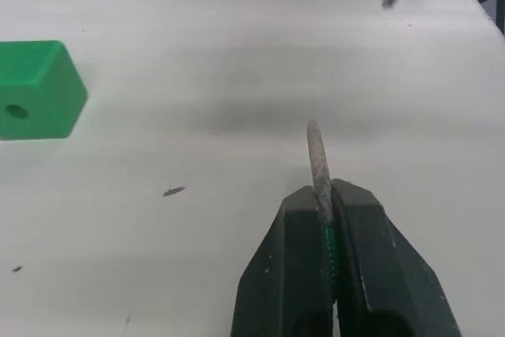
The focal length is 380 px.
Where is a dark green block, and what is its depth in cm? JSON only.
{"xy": [32, 89], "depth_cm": 13.6}
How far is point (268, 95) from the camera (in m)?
0.170
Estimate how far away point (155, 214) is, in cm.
12.7
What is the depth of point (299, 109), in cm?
16.3
